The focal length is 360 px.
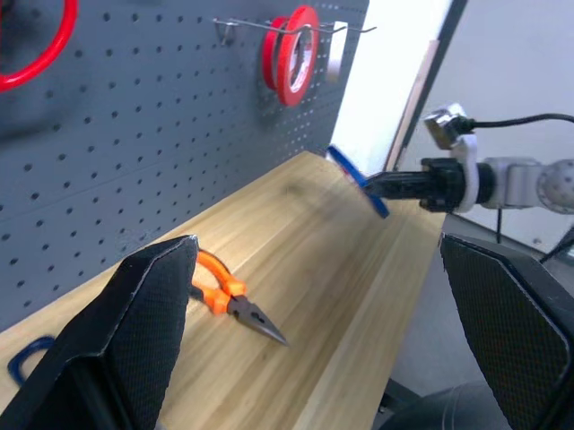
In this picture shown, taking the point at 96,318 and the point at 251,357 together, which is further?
the point at 251,357

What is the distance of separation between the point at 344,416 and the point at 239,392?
91 millimetres

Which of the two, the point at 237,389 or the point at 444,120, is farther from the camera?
the point at 444,120

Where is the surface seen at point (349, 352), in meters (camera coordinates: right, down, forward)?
(0.063, 0.135, 0.348)

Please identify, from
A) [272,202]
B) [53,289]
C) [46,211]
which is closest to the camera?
[46,211]

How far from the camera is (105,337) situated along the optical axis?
0.193 ft

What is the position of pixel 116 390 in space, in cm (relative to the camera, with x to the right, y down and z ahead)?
(-2.9, 3.0, 6.0)

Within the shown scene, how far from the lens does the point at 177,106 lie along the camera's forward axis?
1.130ft

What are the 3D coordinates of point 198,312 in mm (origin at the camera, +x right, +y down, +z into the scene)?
(-86, 95, 347)

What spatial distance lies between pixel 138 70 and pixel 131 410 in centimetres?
28.9

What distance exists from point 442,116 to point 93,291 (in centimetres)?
40.1

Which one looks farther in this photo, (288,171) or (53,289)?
(288,171)

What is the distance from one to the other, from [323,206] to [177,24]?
12.92 inches

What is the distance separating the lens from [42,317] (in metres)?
0.309

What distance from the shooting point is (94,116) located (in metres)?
0.273

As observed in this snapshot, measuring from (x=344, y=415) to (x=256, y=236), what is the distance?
0.763 ft

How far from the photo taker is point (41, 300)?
0.311 meters

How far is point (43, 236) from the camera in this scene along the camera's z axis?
0.285 meters

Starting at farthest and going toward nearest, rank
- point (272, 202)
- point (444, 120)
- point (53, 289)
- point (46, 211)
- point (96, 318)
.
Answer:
point (272, 202) → point (444, 120) → point (53, 289) → point (46, 211) → point (96, 318)

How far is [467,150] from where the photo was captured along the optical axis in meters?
0.382

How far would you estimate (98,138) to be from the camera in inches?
11.24

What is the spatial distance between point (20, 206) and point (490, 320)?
0.302m

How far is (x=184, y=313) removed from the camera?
0.094 meters
